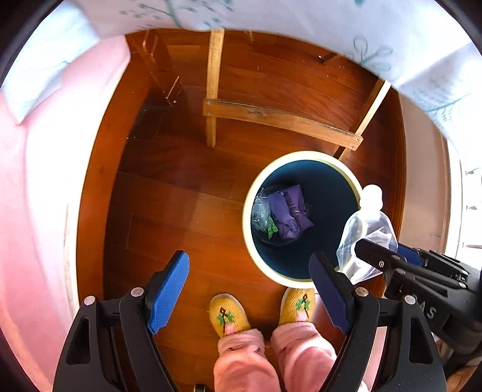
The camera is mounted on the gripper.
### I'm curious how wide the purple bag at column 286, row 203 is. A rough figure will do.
9 cm

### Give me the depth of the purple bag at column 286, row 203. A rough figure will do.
50 cm

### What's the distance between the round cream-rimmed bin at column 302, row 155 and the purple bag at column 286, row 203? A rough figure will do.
20 cm

